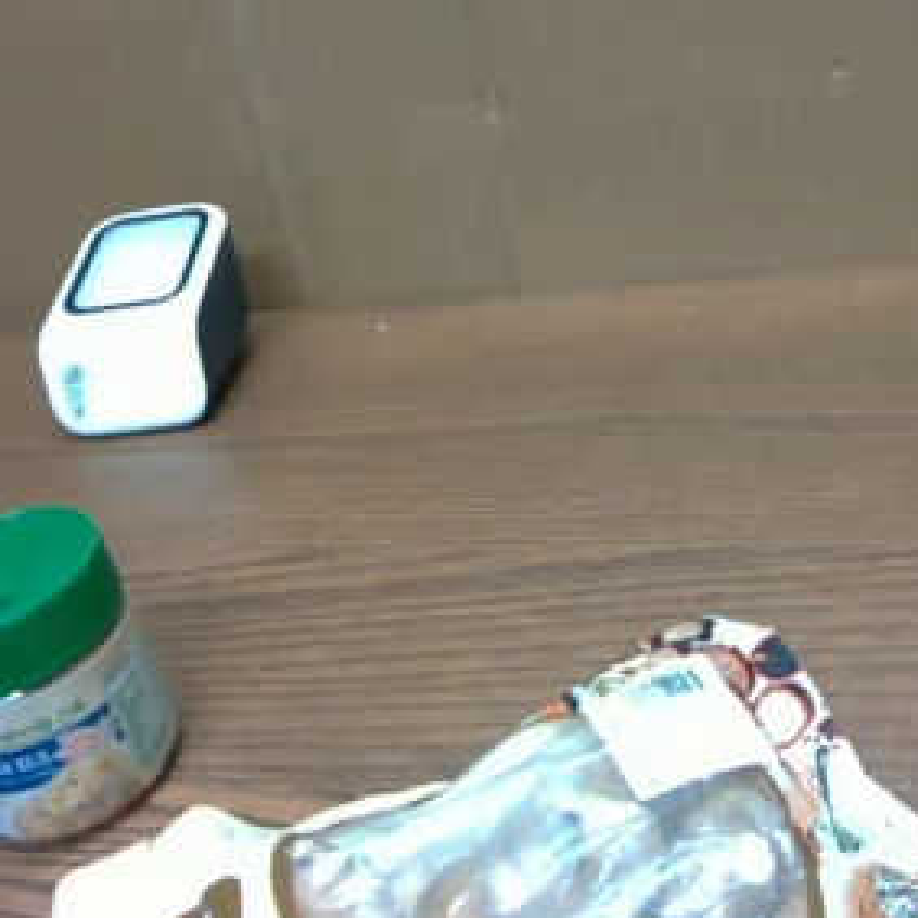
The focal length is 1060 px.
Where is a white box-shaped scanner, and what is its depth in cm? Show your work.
Location: (141, 346)
Edges: (43, 331), (250, 308)
Apparent size = √((250 − 43)² + (331 − 308)²) = 208 px
Real size ≈ 11.6 cm
Distance = focal length × real size / apparent size = 1060 × 11.6 / 208 = 59.1 cm
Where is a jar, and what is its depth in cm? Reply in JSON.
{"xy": [4, 610], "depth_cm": 29.9}
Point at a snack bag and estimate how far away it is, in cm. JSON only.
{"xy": [675, 805], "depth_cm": 26.2}
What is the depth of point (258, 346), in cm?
65.3
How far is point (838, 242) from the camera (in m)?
0.603
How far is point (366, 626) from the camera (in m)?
0.396
